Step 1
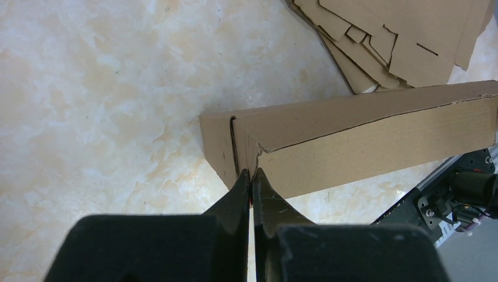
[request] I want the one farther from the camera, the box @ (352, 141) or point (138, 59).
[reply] Point (138, 59).
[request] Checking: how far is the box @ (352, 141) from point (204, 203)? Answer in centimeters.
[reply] About 23.3 centimeters.
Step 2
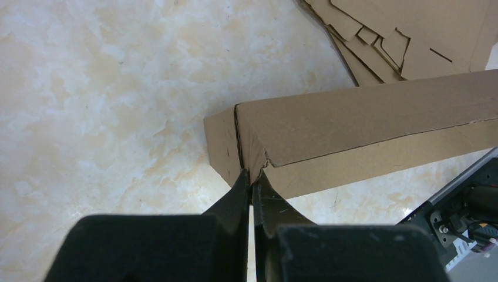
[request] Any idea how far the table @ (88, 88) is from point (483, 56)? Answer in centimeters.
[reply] About 60.6 centimeters.
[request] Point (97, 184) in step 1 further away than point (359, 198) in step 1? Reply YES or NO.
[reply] NO.
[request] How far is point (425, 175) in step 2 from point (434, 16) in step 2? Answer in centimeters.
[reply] About 26.0 centimeters.
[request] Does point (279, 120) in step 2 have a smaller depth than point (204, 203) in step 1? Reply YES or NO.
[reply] YES.
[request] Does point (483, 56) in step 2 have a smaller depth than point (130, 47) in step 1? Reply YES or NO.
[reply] NO.
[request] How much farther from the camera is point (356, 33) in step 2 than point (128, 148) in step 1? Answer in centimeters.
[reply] 5.9 centimeters.
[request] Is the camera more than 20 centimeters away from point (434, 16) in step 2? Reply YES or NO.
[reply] YES.
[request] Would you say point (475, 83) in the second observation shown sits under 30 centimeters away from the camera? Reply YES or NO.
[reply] YES.
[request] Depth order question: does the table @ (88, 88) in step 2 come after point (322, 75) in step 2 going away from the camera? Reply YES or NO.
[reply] NO.
